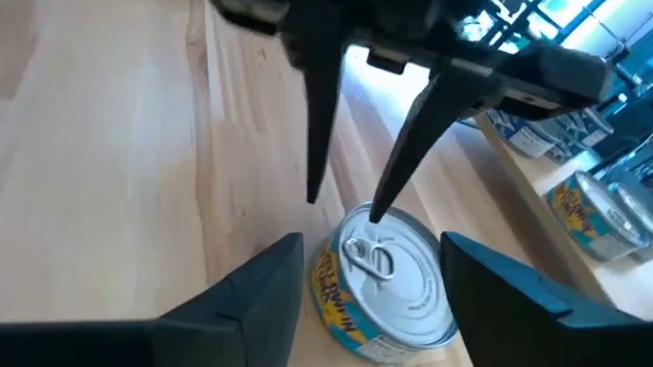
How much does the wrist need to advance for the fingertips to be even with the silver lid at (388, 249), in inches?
2.8 in
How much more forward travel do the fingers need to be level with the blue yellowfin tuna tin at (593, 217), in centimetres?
17.8 cm
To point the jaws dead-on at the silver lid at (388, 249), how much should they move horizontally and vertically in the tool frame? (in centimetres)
Right 1.3 cm, down 4.3 cm
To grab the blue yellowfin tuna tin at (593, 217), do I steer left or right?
Right
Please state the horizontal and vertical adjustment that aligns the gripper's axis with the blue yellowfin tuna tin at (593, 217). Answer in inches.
Right 8.0 in, down 3.0 in
